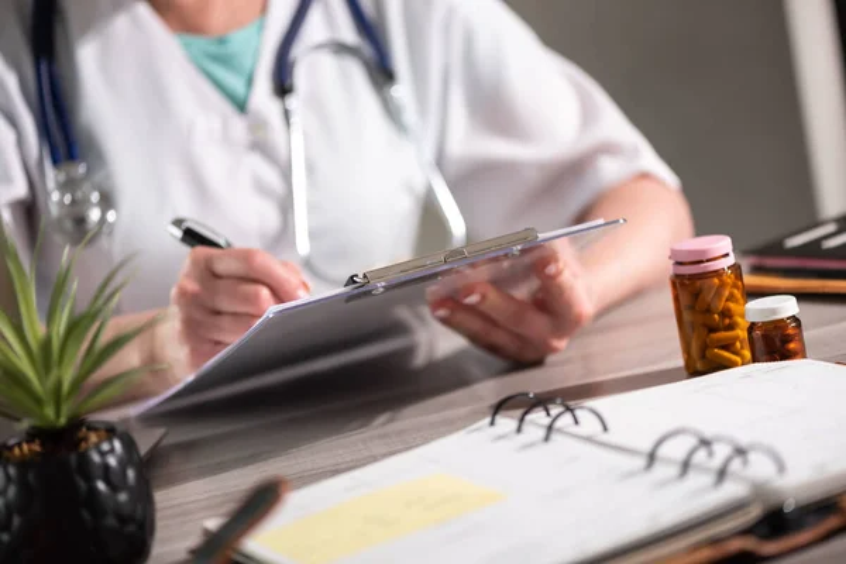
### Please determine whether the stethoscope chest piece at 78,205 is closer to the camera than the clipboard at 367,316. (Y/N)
N

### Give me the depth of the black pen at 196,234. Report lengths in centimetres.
It's roughly 108.5 centimetres from the lens.

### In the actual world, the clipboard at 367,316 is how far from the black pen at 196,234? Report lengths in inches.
Estimated: 6.3 inches.

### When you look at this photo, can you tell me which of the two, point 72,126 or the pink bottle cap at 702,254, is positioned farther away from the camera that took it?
Point 72,126 lies farther out.

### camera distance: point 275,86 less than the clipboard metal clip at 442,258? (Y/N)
N

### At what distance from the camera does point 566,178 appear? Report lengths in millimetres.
1375 millimetres, roughly.

